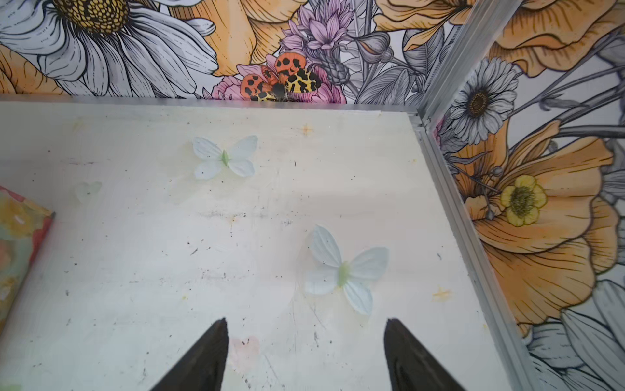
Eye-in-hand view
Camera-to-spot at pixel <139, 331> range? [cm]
Around 22.9 cm

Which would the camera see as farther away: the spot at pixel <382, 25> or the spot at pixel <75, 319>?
The spot at pixel <382, 25>

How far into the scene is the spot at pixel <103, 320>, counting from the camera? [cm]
Around 23.2 cm

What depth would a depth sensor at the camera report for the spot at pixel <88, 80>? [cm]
Around 39.1 cm

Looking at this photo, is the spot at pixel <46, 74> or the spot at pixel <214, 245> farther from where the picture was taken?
The spot at pixel <46, 74>

